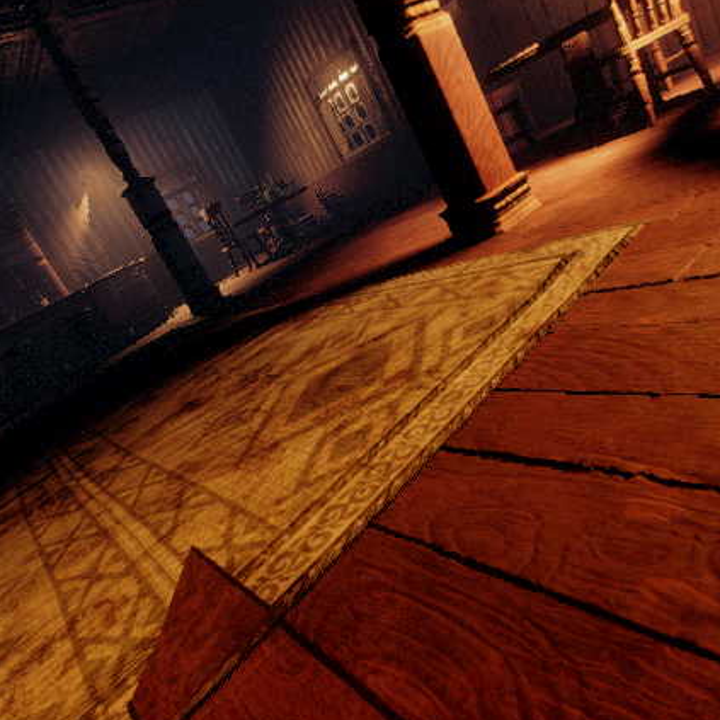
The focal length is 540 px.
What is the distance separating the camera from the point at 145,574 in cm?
129

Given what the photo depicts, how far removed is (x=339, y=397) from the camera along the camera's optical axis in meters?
1.71

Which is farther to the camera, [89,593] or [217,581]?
[89,593]

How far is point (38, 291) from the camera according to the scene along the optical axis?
30.9 feet

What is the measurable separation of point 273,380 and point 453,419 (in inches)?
44.3

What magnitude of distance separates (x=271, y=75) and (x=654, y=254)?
1022 cm

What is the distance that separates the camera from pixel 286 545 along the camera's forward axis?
113cm

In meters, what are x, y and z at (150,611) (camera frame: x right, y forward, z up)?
(-0.43, 1.14, -0.51)

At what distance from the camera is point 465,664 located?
737 mm

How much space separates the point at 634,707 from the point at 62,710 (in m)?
0.94

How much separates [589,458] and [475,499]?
209 mm

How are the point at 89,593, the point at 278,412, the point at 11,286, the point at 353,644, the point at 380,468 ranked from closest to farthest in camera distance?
the point at 353,644, the point at 380,468, the point at 89,593, the point at 278,412, the point at 11,286

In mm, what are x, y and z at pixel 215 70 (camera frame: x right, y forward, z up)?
(-3085, 11054, 6181)

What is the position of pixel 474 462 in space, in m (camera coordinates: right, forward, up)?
(0.23, 1.12, -0.20)

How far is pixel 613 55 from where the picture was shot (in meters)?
3.33

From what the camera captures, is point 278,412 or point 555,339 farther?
point 278,412

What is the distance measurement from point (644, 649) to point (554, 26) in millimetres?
7330

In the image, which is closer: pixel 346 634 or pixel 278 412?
pixel 346 634

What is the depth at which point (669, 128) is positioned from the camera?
10.2ft

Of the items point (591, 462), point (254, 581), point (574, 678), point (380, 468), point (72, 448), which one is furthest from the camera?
point (72, 448)

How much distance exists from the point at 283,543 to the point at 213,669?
0.28 m

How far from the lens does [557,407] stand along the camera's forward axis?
1.15 m

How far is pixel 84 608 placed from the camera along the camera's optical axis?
1282mm
